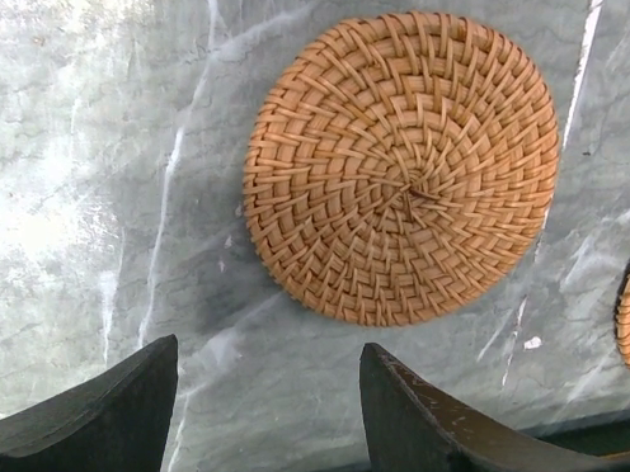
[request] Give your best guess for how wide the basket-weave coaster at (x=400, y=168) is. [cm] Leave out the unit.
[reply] 9.8
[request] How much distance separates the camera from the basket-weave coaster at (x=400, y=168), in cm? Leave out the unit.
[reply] 14.8
